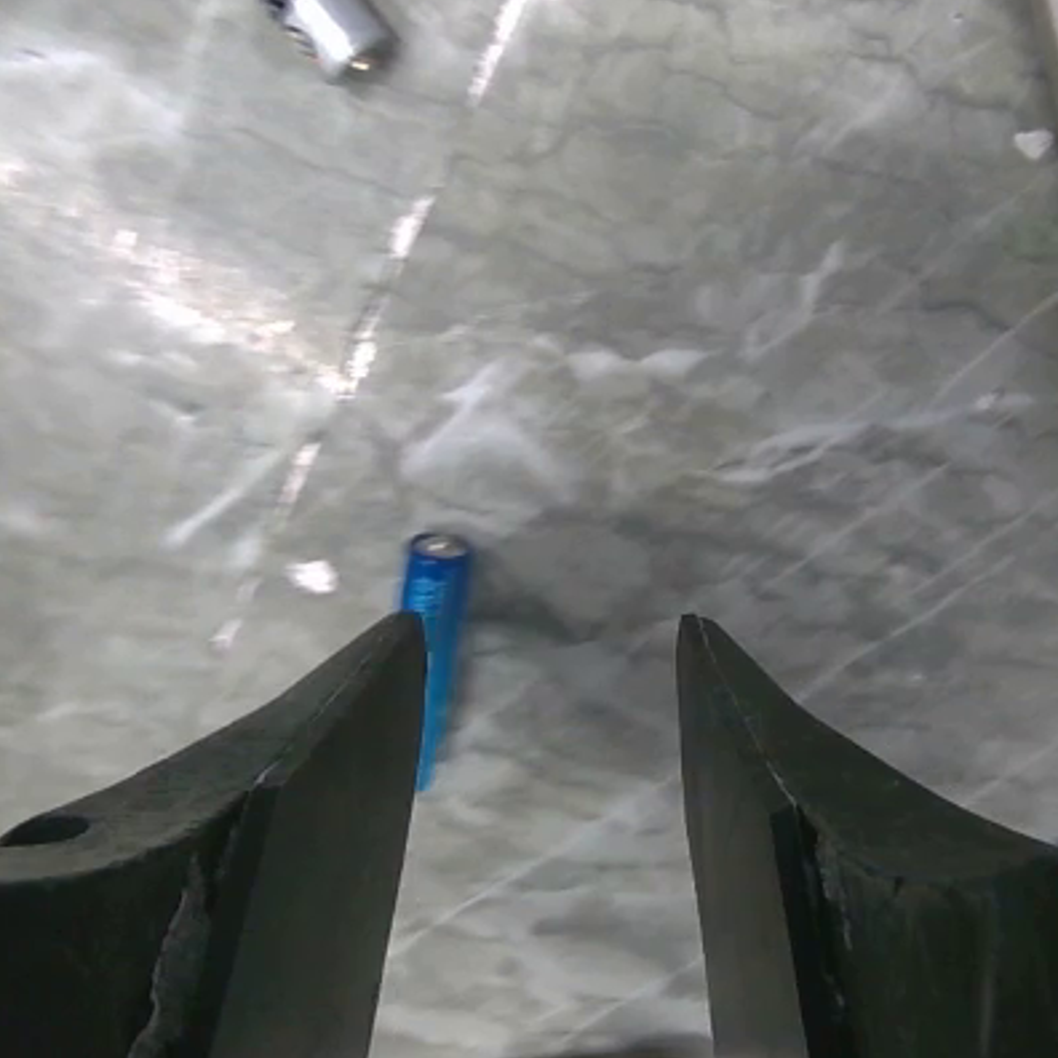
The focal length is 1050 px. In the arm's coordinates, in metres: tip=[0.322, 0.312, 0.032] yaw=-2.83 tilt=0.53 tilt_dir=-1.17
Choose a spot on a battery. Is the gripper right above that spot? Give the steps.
Battery: at (436, 567)
Spot straight below the gripper: (556, 587)
Offset right in the image ≈ -0.019 m
Offset up in the image ≈ 0.004 m
Image right, in the arm's axes = (cos(yaw), sin(yaw)) = (cos(-2.83), sin(-2.83)) = (-0.952, -0.307)
Image up, in the arm's axes = (-sin(yaw), cos(yaw)) = (0.307, -0.952)
Move = offset right · image right + offset up · image up = -0.019 · (-0.952, -0.307) + 0.004 · (0.307, -0.952) = (0.019, 0.002) m
Target = tip + move = (0.322, 0.312) + (0.019, 0.002) = (0.341, 0.314) m
Distance to move = √(0.019² + 0.002²) = 0.019 m
Lined up (within 0.02 m)? 0.019 < 0.02, so yes
